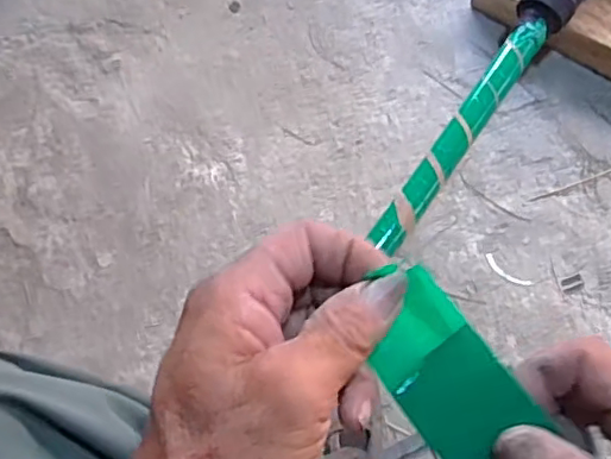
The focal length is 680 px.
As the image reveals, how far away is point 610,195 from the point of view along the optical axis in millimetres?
781

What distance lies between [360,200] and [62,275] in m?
0.35

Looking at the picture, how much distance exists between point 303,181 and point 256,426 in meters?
0.64

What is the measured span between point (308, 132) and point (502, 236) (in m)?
0.28

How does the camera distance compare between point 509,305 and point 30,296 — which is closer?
point 509,305

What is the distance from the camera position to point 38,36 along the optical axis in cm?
97.9

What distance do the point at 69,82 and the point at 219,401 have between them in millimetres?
810

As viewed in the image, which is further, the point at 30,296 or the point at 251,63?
the point at 251,63

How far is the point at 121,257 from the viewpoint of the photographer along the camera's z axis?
2.714 feet

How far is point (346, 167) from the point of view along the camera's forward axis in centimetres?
84.6

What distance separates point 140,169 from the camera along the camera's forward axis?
876 millimetres

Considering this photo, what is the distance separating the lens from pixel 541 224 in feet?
2.54

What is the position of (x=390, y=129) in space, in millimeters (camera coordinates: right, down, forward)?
(108, -126, 858)

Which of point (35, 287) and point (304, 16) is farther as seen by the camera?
point (304, 16)

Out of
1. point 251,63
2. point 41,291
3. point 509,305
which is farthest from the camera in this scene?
point 251,63

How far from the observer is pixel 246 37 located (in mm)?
939

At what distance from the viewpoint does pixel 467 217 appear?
2.596 ft

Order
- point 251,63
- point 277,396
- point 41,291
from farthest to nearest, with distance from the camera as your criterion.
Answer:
point 251,63, point 41,291, point 277,396

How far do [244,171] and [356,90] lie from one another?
0.18 meters

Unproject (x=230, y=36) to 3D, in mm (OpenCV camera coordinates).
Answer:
(-98, -258, 943)

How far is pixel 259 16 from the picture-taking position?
3.112 feet

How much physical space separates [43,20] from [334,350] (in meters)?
0.90

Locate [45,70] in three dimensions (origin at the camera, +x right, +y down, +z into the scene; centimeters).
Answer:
(-33.6, -20.7, 95.2)
